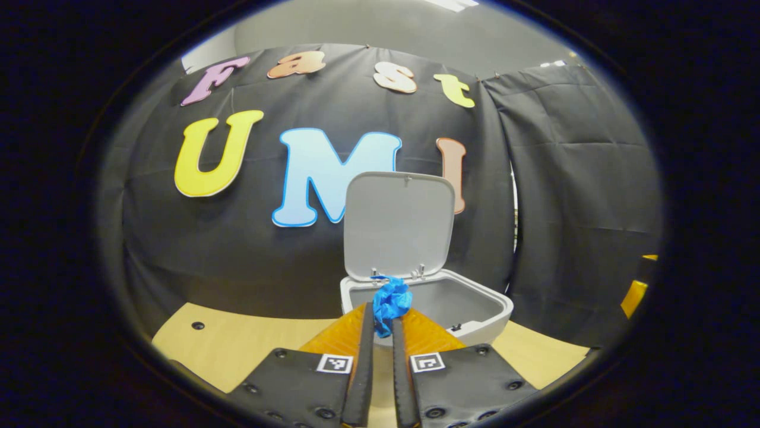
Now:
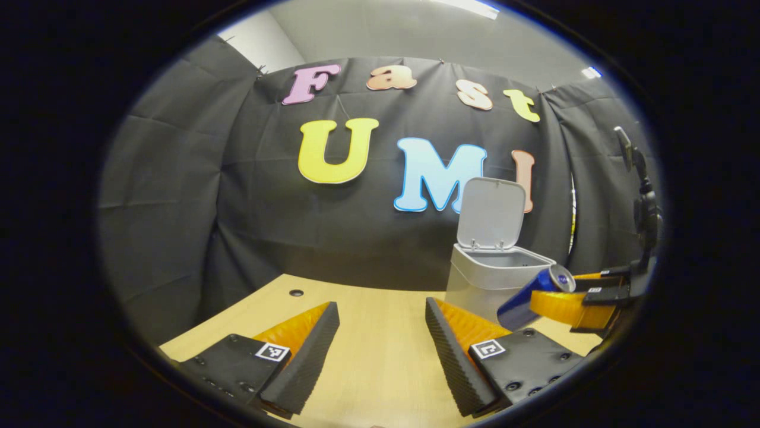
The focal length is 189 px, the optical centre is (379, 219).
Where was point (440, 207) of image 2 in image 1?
[336, 218]
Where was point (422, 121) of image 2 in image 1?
[320, 108]
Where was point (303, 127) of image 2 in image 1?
[186, 129]
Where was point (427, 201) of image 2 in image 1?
[316, 211]
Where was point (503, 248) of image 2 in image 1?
[425, 274]
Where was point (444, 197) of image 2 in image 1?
[340, 203]
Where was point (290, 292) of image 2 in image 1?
[192, 325]
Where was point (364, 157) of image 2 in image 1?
[238, 159]
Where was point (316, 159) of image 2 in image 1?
[191, 166]
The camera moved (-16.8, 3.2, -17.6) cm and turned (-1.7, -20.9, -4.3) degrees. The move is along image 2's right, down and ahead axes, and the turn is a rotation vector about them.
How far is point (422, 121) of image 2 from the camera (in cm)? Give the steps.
In image 1: (320, 108)
Lens distortion: too large to triangulate
Depth ≈ 70.7 cm
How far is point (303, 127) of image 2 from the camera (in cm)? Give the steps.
In image 1: (186, 129)
Lens distortion: too large to triangulate
Depth ≈ 72.6 cm
